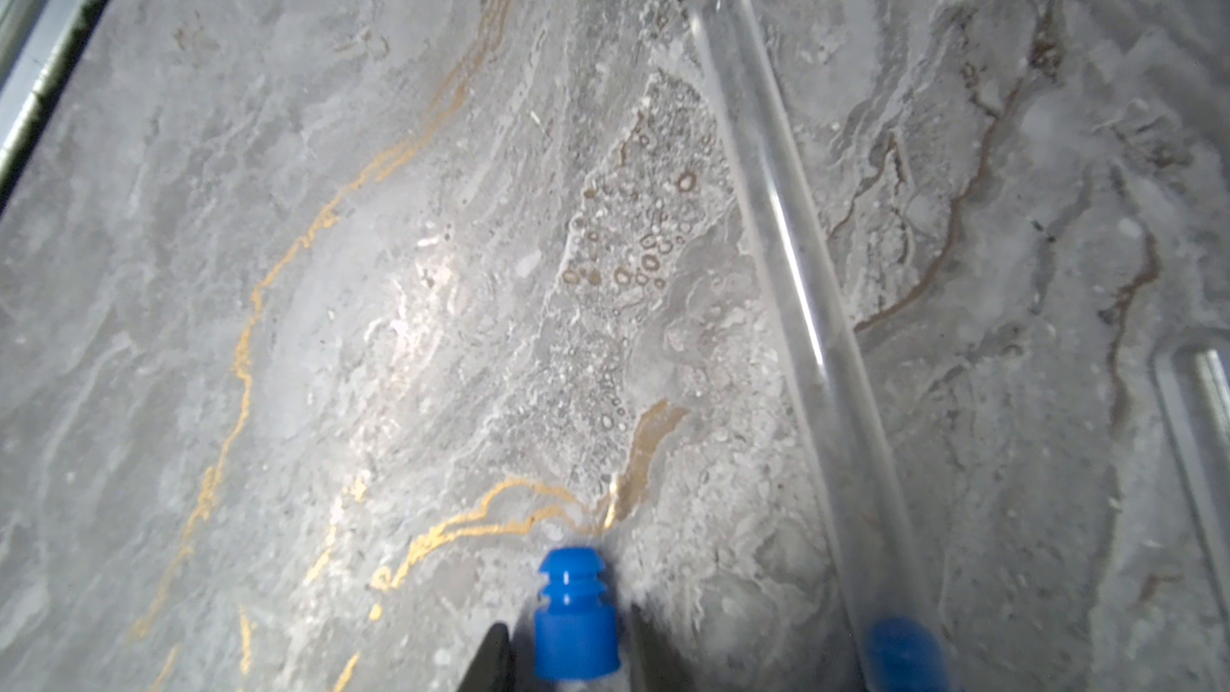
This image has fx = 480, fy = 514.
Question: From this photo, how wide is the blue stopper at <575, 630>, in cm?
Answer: Roughly 1.6 cm

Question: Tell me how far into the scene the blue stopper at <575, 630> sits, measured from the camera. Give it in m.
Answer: Roughly 0.090 m

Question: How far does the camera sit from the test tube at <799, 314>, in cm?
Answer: Roughly 10.8 cm

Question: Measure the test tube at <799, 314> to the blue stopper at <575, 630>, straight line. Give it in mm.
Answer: Roughly 78 mm

